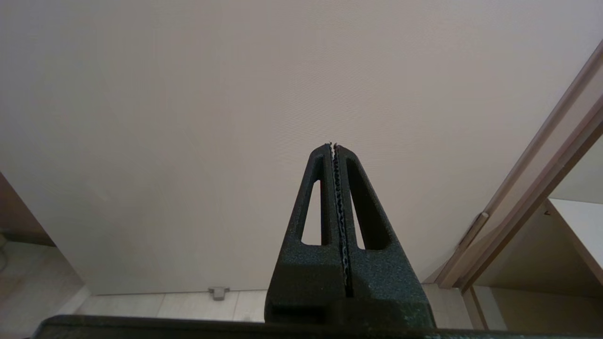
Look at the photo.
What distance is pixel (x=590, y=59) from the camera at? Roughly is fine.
Approx. 13 inches.

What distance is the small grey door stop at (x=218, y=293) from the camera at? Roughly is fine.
Approx. 24 inches.

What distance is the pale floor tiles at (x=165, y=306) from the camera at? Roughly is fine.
Approx. 24 inches.

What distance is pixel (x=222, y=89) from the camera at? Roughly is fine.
Approx. 13 inches.

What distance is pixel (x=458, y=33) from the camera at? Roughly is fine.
Approx. 12 inches.

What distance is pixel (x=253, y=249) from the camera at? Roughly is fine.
Approx. 21 inches.

